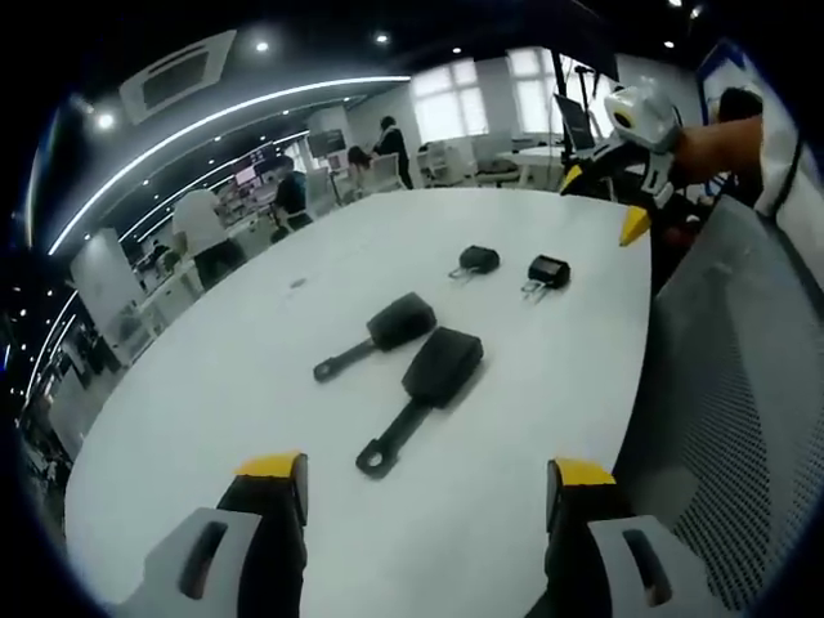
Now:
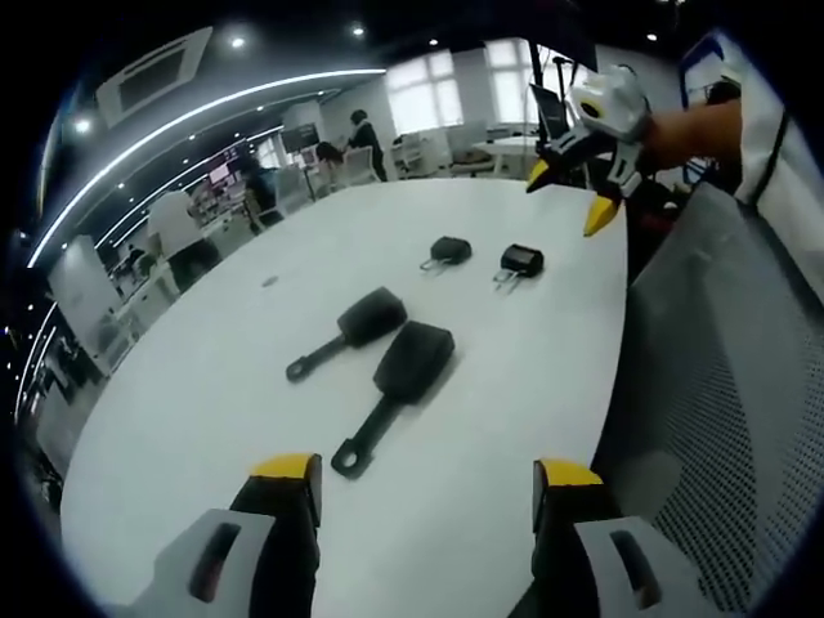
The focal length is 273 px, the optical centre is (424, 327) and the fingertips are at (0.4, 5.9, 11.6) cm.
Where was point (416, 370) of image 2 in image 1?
[445, 374]
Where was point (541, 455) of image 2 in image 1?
[556, 455]
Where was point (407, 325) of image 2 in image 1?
[437, 330]
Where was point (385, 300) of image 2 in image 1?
[415, 306]
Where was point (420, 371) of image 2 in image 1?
[448, 375]
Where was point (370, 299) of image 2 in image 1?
[400, 304]
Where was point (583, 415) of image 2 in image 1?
[606, 423]
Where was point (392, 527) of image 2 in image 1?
[412, 526]
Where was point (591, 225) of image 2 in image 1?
[627, 235]
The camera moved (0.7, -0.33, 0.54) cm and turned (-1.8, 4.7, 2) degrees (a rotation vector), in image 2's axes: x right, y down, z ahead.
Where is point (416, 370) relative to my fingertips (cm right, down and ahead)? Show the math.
In image 1: (445, 374)
Lens distortion: small
Corrected for the turn = (445, 374) rotated by (1.8, -4.7, -2) degrees = (424, 365)
Shift in x = 424 − 416 = 8 px, too small to triangulate
Depth by eye ≈ 23.6 cm
Right of the camera = (x − centre x) × depth / focal length = (416 − 424) × 23.6 / 273 = -0.7 cm
Down from the camera = (y − centre y) × depth / focal length = (370 − 327) × 23.6 / 273 = 3.7 cm
Offset = (right, down, depth) − fingertips = (-0.7, 3.7, 23.6) − (0.4, 5.9, 11.6) = (-1.1, -2.2, 12.0) cm
Between the fingers? no
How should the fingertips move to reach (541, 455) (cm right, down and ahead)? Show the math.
In image 1: (556, 455)
Lens distortion: too large to triangulate
Depth by eye ≈ 17.7 cm
Right of the camera ≈ 8.9 cm
Down from the camera ≈ 9.7 cm
Offset = (right, down, depth) − fingertips = (8.9, 9.7, 17.7) − (0.4, 5.9, 11.6) = (8.5, 3.8, 6.1) cm
Between the fingers? no
